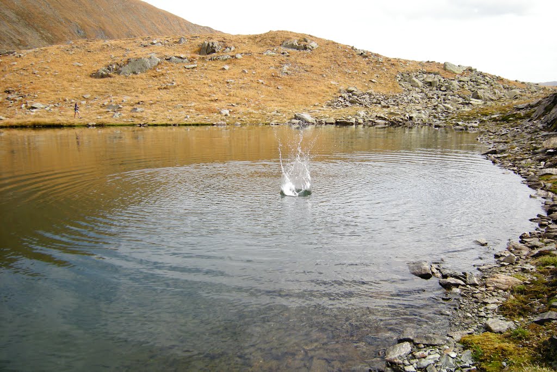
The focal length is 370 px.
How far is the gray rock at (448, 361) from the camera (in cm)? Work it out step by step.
Opposite edges: (440, 361), (454, 361)
Physical size ≈ 26.0 cm
Apparent size = 454 - 440 = 14 px
Distance from the camera = focal length · physical size / apparent size = 370 · 26.0 / 14 = 687.1 cm
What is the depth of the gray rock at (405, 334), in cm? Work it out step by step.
Opposite edges: (399, 335), (416, 335)
Physical size ≈ 34.0 cm
Apparent size = 416 - 399 = 17 px
Distance from the camera = focal length · physical size / apparent size = 370 · 34.0 / 17 = 740.0 cm
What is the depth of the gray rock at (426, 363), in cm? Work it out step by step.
Opposite edges: (417, 368), (432, 359)
Physical size ≈ 31.9 cm
Apparent size = √((432 - 417)² + (368 - 359)²) = 17 px
Distance from the camera = focal length · physical size / apparent size = 370 · 31.9 / 17 = 694.3 cm
